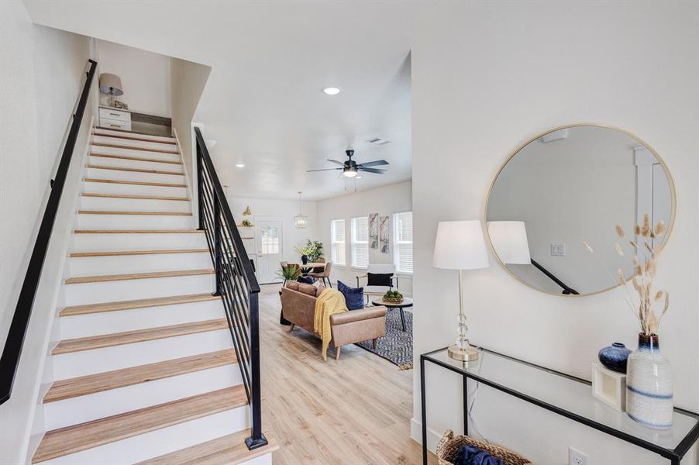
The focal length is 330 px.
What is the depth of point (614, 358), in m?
1.276
